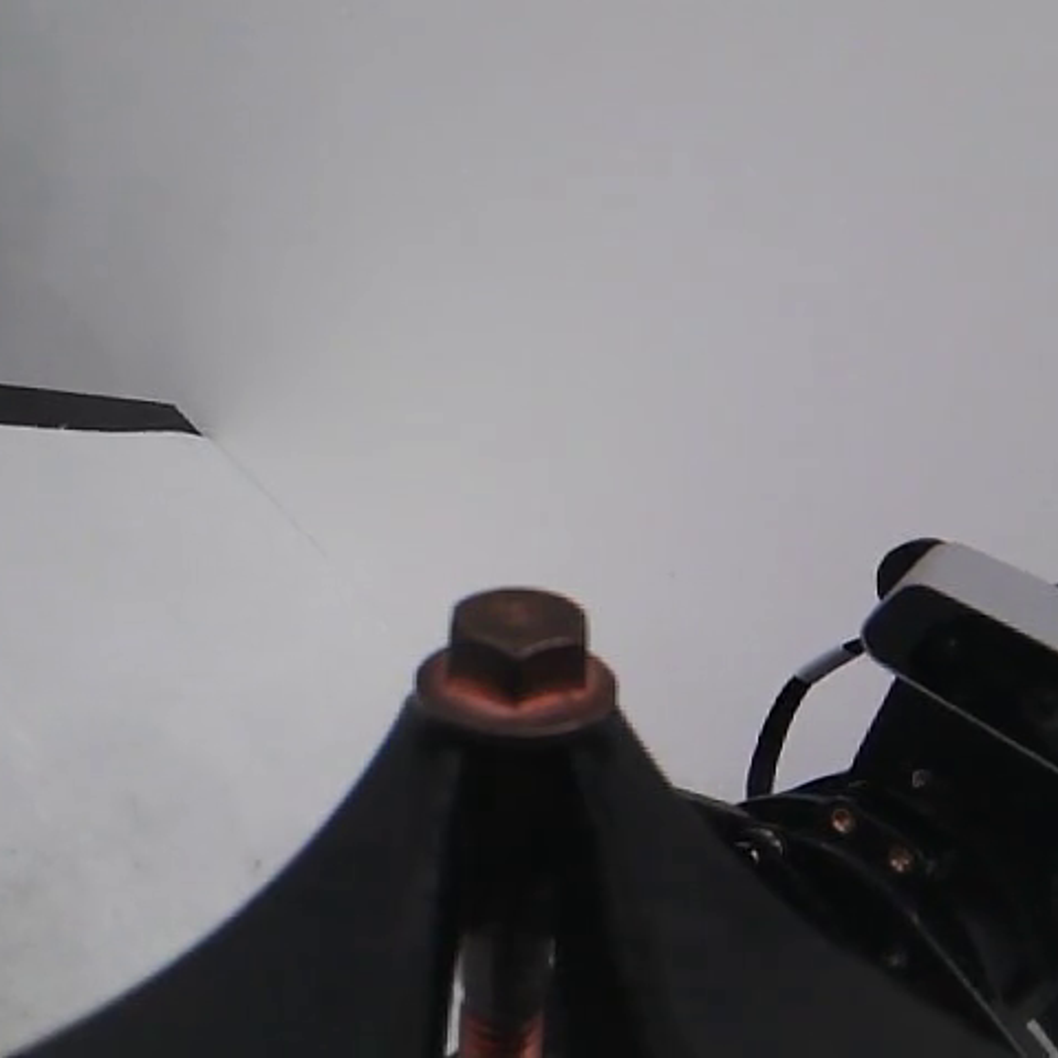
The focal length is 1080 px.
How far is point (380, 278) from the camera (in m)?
0.827
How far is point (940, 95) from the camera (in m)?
0.640
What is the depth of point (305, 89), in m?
0.830
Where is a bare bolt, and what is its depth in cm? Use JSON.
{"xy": [519, 644], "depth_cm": 9.8}
